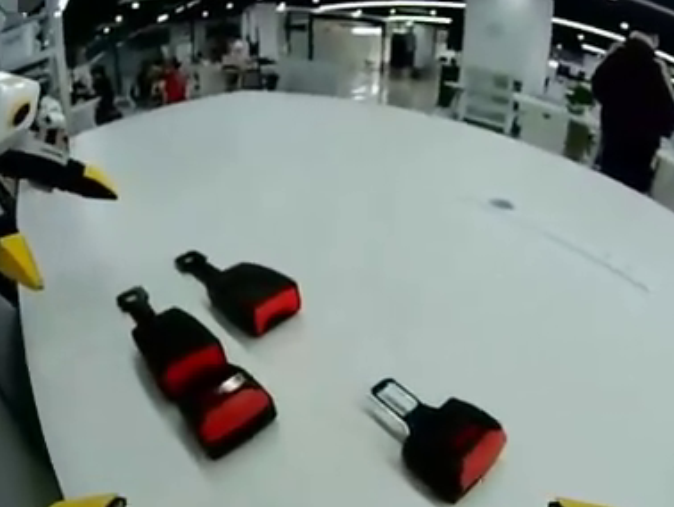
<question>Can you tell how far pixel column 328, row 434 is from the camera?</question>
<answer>around 9 inches</answer>
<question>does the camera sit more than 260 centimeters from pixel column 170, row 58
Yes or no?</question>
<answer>yes</answer>
